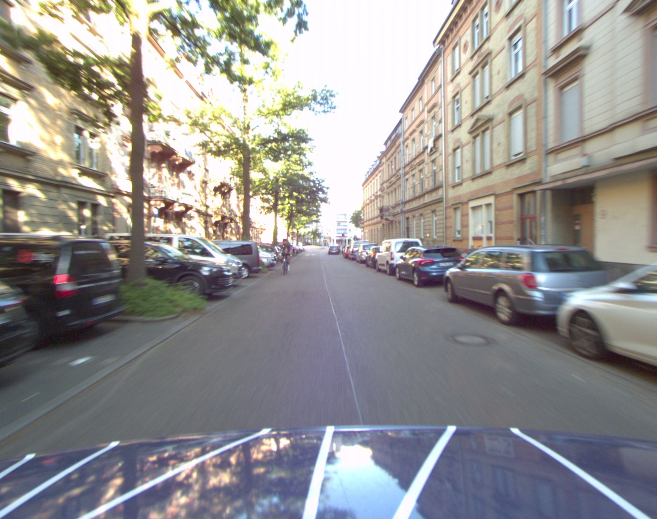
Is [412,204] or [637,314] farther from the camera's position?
[412,204]

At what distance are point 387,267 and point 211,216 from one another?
24883 millimetres

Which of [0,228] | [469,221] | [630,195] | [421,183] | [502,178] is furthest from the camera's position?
[421,183]

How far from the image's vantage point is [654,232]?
367 inches

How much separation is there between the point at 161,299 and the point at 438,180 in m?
21.7

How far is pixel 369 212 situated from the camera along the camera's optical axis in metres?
61.7

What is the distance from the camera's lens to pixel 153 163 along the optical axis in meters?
24.4

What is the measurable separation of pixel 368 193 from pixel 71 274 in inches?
2292

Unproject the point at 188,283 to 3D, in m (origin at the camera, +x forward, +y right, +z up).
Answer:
(9.69, -3.75, -0.63)

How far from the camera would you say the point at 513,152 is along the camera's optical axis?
52.7 feet

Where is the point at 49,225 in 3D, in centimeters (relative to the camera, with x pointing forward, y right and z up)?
(1489, -1156, 145)

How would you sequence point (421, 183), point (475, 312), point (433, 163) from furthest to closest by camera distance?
1. point (421, 183)
2. point (433, 163)
3. point (475, 312)

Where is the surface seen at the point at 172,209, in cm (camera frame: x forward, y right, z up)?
(2541, -1104, 356)

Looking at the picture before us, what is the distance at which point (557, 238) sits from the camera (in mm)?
13285

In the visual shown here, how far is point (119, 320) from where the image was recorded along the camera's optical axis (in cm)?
659

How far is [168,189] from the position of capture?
2424cm

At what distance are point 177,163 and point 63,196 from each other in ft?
39.6

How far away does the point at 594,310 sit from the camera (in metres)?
4.53

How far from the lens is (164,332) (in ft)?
23.4

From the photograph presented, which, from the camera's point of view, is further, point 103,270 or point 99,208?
point 99,208

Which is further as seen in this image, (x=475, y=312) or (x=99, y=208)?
(x=99, y=208)

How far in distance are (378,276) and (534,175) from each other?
8.23 m

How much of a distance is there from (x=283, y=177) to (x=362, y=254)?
10.7m
